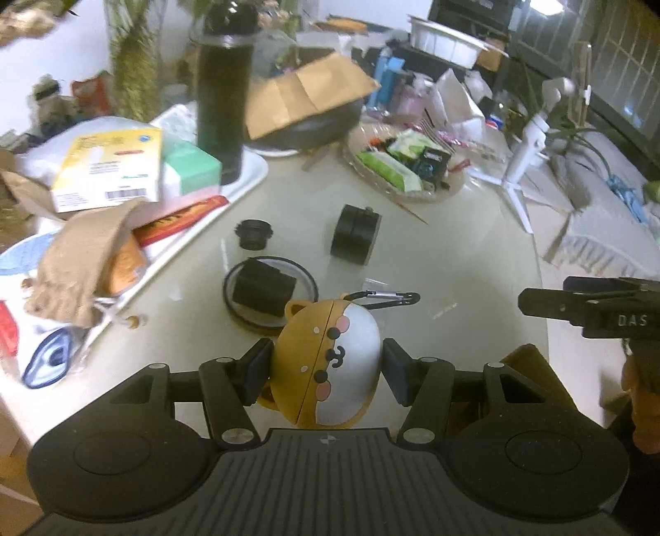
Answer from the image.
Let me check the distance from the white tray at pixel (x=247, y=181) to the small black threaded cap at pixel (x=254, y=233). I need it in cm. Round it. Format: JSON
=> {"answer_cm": 12}
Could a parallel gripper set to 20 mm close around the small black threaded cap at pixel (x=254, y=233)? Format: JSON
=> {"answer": false}
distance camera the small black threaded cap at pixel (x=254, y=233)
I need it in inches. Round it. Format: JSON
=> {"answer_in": 12}
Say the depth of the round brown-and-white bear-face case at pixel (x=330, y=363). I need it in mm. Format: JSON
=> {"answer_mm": 116}
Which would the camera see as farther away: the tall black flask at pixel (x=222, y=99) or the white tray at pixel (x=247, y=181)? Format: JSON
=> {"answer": "white tray"}
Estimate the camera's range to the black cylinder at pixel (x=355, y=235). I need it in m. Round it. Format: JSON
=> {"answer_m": 0.30}
